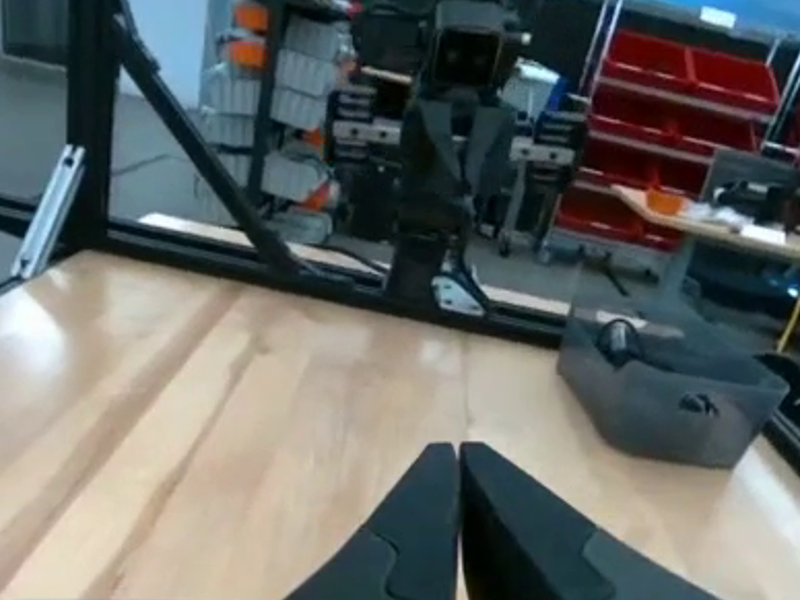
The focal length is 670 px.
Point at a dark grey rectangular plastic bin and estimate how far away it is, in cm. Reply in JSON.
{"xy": [681, 413], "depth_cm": 52.6}
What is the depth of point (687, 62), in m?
3.746
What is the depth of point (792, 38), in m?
3.883
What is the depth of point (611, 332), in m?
0.648
